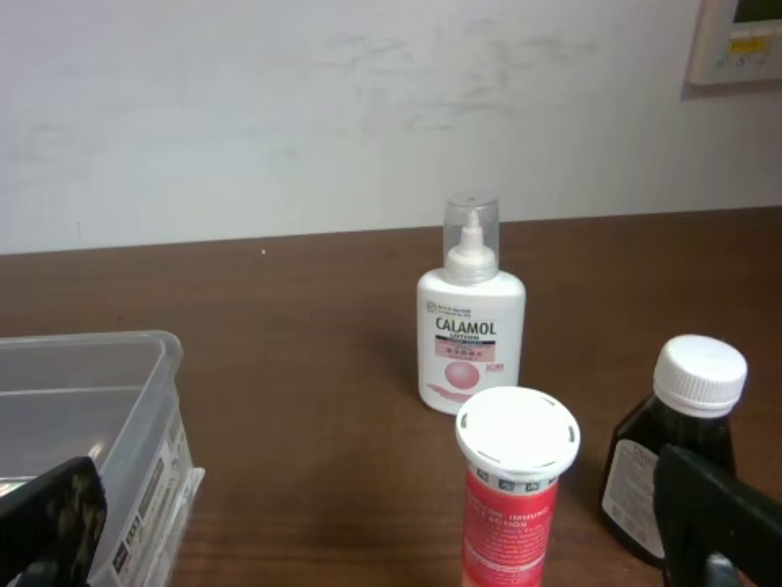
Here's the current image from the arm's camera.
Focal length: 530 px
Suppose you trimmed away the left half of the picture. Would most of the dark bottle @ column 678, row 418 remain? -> Yes.
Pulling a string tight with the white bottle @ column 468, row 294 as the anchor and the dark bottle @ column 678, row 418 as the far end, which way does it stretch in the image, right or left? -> Right.
